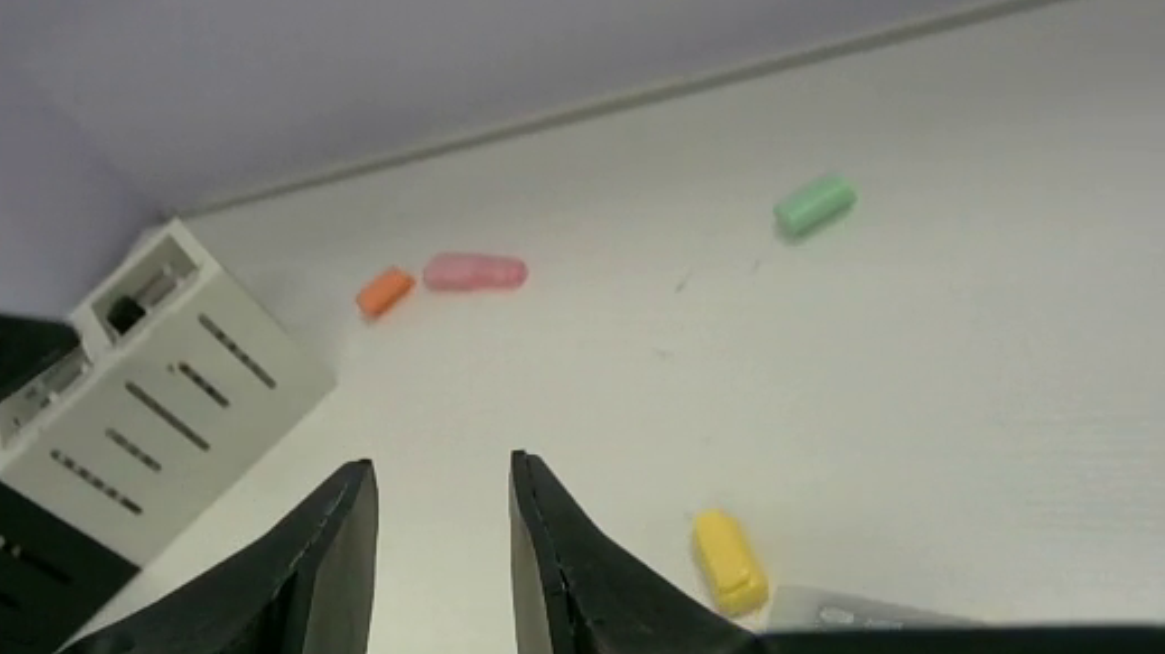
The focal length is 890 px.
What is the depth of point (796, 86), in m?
0.595
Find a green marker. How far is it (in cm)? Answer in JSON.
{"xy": [814, 204], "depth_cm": 49.9}
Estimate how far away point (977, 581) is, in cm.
35.4
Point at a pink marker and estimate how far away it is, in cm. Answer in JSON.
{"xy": [455, 272], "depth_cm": 63.6}
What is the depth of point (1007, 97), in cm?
50.2
